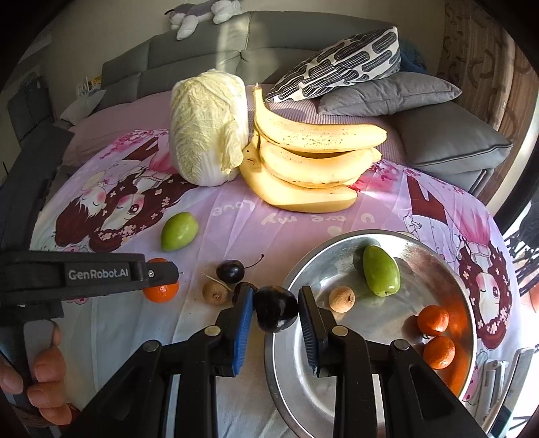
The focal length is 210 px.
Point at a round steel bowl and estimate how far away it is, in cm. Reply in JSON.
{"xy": [303, 270], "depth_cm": 18.5}
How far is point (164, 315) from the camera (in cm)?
18.2
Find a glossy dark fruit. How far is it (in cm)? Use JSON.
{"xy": [275, 308], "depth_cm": 11.9}
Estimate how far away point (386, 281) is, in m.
0.180
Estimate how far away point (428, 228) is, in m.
0.255
